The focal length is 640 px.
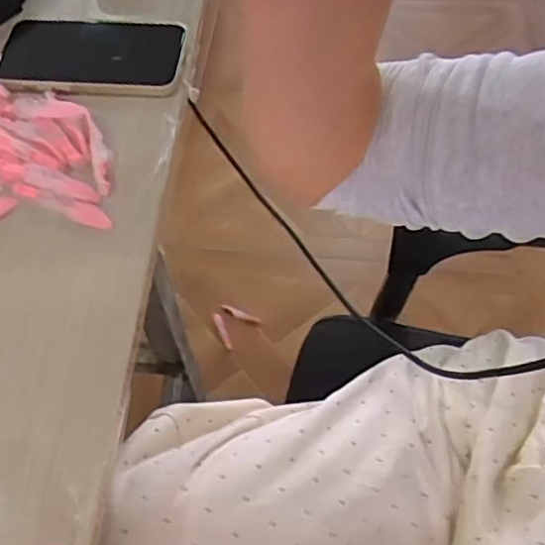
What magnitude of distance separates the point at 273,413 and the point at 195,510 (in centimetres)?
13.5

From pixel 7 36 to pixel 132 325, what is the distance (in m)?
0.290

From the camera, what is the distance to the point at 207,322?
3.920 feet

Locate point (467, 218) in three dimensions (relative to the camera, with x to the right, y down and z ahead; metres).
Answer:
(0.092, -0.026, 0.312)

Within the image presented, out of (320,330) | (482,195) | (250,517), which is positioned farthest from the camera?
(320,330)

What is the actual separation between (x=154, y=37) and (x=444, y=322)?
0.855 m

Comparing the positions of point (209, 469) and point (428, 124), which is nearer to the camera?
point (428, 124)

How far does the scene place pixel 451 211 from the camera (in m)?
0.314

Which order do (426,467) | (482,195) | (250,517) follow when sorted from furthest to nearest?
(426,467)
(250,517)
(482,195)

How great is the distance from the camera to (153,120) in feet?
1.527

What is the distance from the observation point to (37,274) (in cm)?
40.6

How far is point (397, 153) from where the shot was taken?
0.316m

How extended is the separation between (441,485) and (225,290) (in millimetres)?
802

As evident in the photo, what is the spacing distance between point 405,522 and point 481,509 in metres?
0.050

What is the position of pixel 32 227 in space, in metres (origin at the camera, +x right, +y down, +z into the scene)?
(-0.161, -0.030, 0.421)

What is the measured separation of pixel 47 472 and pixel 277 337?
2.852 ft

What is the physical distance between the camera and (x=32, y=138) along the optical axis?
444 millimetres

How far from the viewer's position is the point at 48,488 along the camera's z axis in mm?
337

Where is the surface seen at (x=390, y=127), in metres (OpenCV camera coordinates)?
(0.058, -0.071, 0.318)

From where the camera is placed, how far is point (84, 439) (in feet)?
1.162

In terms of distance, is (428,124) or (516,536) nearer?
(428,124)

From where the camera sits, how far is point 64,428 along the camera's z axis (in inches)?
13.96

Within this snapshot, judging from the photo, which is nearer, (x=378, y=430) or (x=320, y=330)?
(x=378, y=430)
